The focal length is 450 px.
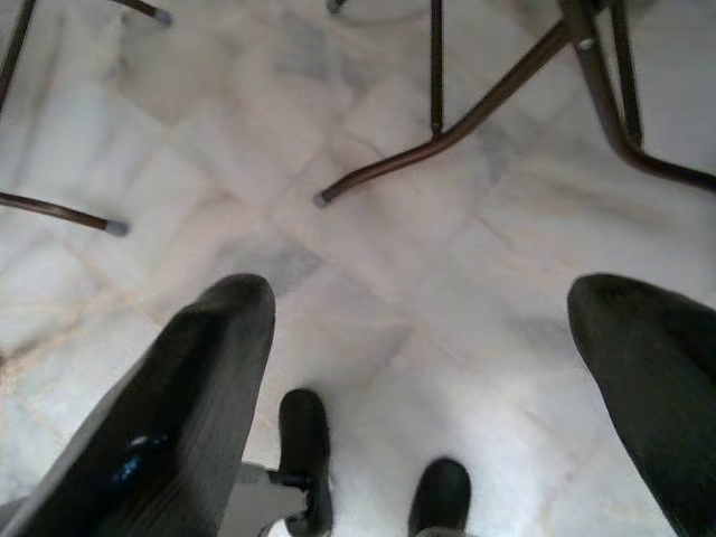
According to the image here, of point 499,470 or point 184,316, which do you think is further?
point 499,470

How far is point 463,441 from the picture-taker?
24.34 inches

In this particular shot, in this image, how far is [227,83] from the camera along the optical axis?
0.87 metres

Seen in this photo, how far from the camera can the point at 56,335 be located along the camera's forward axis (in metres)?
0.78

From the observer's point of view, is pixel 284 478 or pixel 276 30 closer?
pixel 284 478

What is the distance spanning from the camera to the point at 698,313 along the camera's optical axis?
7.1 centimetres

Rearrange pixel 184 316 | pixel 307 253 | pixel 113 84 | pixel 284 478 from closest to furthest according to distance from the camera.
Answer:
pixel 184 316, pixel 284 478, pixel 307 253, pixel 113 84

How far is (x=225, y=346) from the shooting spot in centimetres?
7.1

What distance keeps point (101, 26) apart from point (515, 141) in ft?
2.92

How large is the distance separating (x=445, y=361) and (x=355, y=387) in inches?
5.41

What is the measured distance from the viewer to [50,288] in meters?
0.81

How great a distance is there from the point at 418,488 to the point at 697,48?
875mm

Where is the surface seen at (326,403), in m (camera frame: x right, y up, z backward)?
(-0.045, -0.206, -0.662)

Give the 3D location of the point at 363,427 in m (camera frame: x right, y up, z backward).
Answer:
(0.009, -0.236, -0.644)

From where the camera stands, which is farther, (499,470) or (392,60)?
(392,60)

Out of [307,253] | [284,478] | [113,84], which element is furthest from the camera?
[113,84]

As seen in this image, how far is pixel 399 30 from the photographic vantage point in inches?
33.39

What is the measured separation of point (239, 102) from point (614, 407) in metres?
0.88

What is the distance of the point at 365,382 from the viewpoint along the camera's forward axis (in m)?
0.66

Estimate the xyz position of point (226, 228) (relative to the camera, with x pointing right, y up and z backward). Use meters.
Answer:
(-0.225, 0.060, -0.780)

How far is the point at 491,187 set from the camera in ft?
2.32

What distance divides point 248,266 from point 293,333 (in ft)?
0.46

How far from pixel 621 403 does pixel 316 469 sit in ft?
1.84
